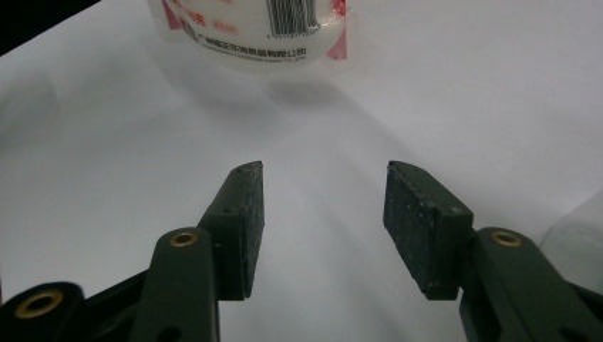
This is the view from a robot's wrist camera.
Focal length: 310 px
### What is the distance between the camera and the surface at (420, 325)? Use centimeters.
13.0 cm

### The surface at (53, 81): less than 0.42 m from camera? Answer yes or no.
yes

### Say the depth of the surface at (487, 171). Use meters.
0.158 m

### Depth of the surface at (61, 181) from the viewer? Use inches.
8.9 in

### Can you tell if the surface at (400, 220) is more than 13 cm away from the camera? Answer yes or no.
no

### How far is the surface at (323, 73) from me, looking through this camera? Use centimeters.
22.0 cm

